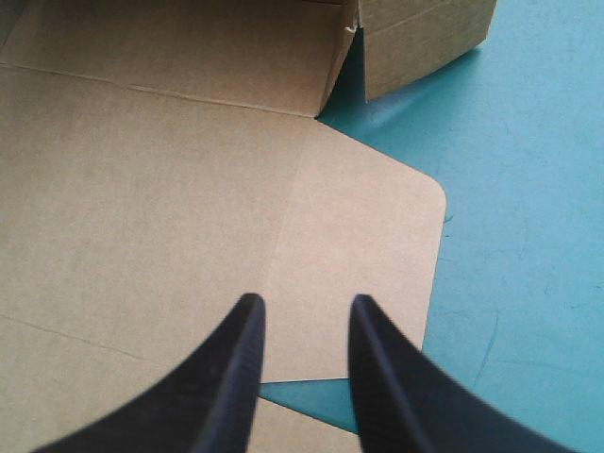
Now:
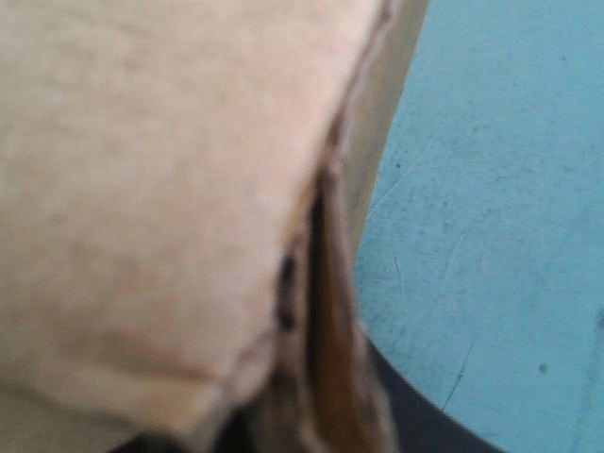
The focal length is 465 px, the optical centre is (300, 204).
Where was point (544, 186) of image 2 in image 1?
out of view
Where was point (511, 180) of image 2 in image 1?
out of view
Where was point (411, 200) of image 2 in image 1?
out of view
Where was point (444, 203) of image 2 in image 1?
out of view
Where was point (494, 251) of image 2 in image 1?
out of view
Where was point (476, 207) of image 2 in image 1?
out of view
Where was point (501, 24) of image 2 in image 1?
out of view
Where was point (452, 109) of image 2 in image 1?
out of view
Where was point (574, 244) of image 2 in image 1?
out of view
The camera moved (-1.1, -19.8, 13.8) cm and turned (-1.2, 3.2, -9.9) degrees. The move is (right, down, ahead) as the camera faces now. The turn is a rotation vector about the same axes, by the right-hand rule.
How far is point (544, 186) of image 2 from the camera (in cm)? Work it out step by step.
In image 1: out of view, so can't triangulate
Estimated depth ≈ 23.8 cm
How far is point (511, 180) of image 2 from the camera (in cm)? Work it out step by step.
In image 1: out of view, so can't triangulate
Estimated depth ≈ 24.0 cm
